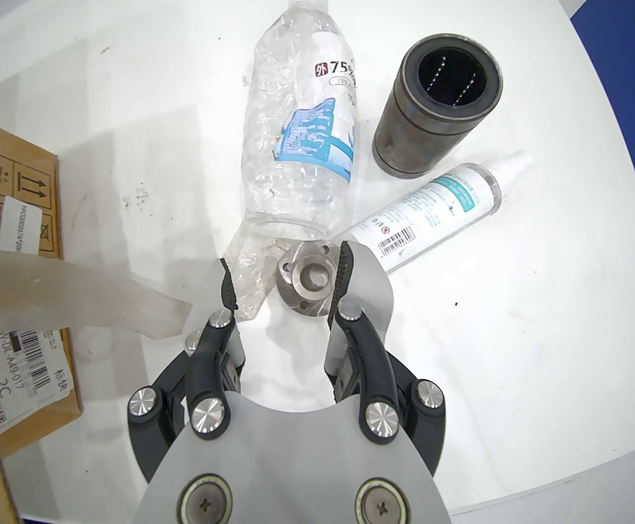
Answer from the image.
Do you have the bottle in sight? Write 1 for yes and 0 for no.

1

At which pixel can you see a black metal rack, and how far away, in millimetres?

I can't tell, because I don't see any black metal rack.

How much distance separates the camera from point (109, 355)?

187mm, roughly.

